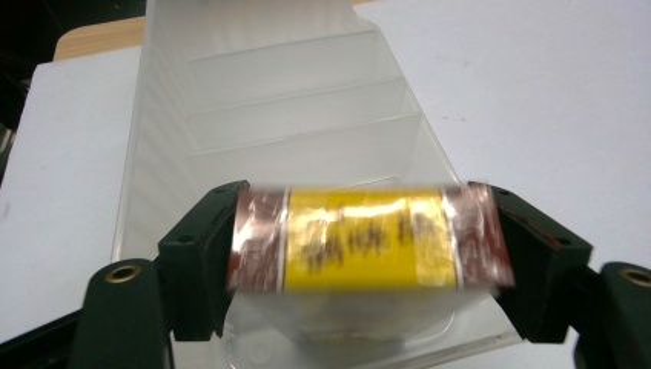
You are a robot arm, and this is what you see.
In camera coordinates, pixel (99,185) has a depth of 0.234 m.
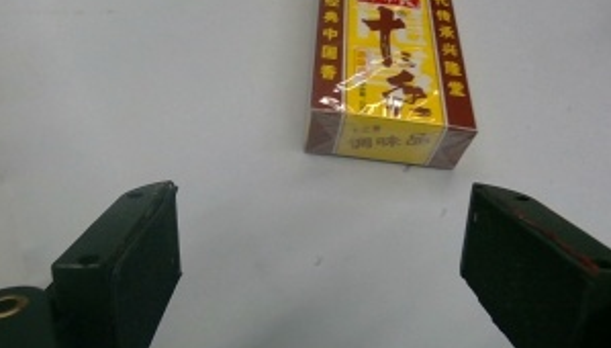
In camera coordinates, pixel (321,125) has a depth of 0.160 m.
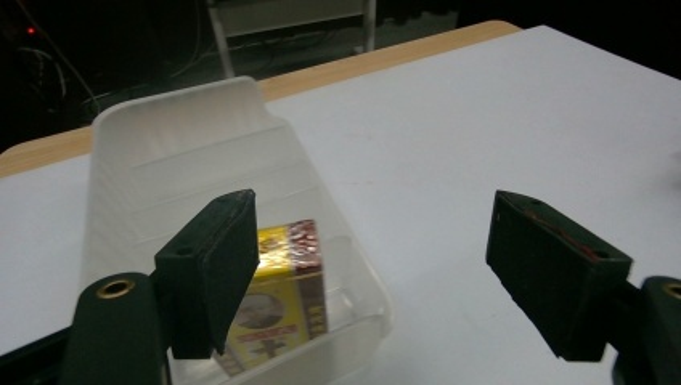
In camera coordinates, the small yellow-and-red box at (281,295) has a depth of 0.150 m.
